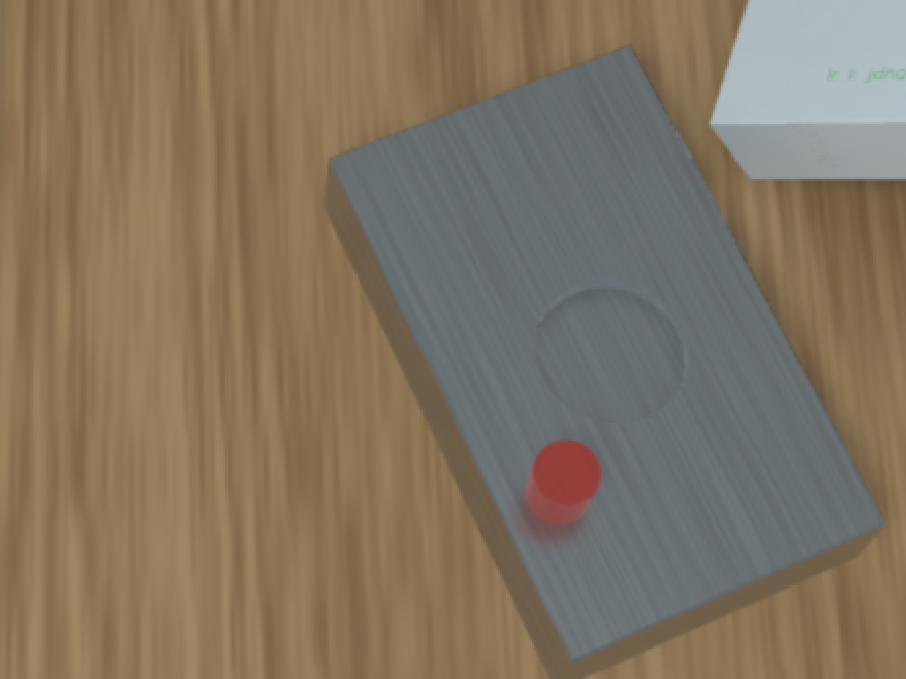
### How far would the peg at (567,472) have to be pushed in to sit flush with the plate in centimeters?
1.2

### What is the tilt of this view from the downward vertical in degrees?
22

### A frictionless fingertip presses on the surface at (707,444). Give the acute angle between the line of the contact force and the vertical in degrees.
0

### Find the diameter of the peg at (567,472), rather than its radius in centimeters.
1.2

